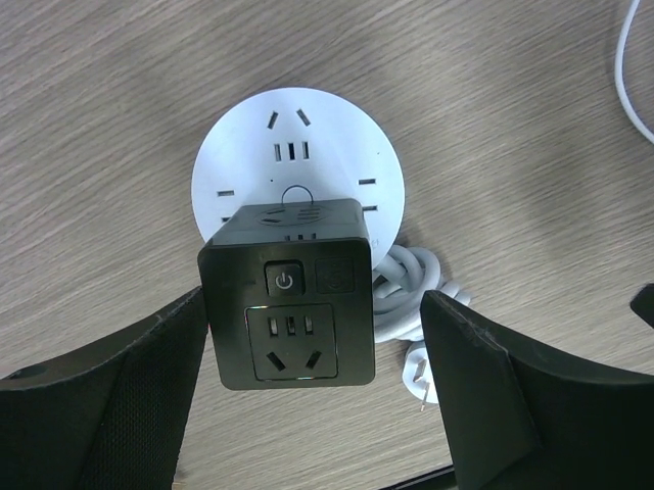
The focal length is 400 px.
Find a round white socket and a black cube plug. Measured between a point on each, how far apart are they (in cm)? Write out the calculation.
Round white socket: at (296, 142), depth: about 18.0 cm
Black cube plug: at (289, 296), depth: about 13.4 cm
Difference across the image: about 6.3 cm
Depth difference = 18.0 - 13.4 = 4.6 cm
Distance = sqrt(difference across the image^2 + depth difference^2) = sqrt(6.3^2 + 4.6^2) = 7.8 cm
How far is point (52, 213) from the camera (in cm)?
22.1
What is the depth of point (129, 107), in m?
0.202
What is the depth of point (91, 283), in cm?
23.5
